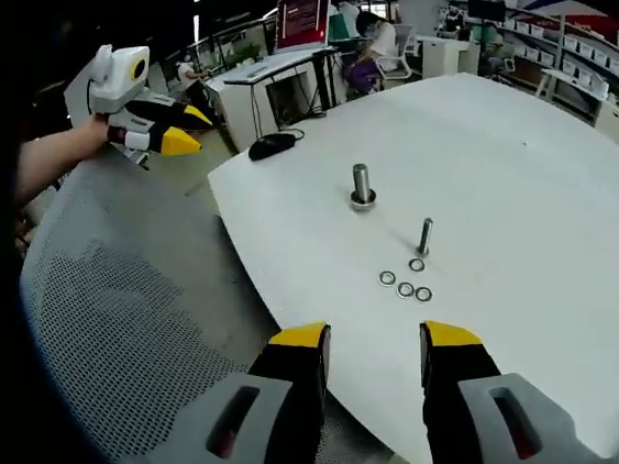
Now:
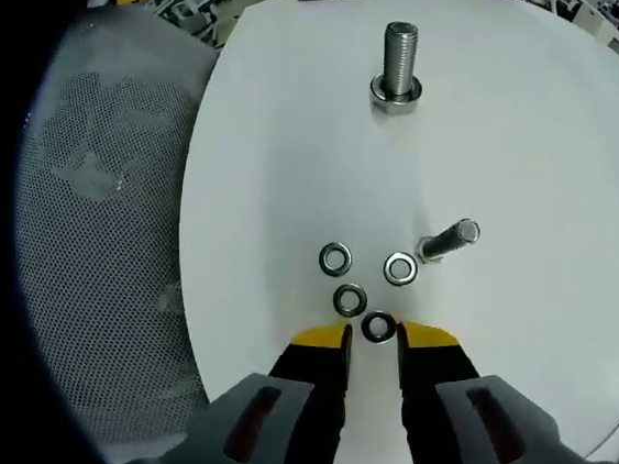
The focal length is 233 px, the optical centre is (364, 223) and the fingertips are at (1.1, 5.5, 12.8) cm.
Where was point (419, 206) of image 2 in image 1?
[404, 239]
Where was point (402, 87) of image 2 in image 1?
[367, 196]
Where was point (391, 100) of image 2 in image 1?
[364, 204]
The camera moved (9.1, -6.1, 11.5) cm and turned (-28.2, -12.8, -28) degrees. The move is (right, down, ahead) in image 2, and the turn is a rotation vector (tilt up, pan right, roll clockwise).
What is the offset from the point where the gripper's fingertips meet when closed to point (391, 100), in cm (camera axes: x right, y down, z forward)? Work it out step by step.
Same point in image 1: (364, 204)
Lens distortion: noticeable, but triangulation still works here
Without the rotation = (364, 204) rotated by (28.2, 12.8, 28) degrees = (464, 92)
Shift in x = 464 - 391 = 73 px
Pixels from centre = 464 - 364 = 100 px
Depth = (focal length * move right - pixels from centre * move ahead) / shift = (233 * 9.1 - 100 * 11.5) / 73 = (2120.3 - 1150) / 73 = 970.3 / 73 = 13.3 cm
Right of the camera: about 1.7 cm
Down from the camera: about -7.8 cm
Offset = (right, down, depth) - fingertips = (1.7, -7.8, 13.3) - (1.1, 5.5, 12.8) = (0.6, -13.3, 0.5) cm
Between the fingers? no
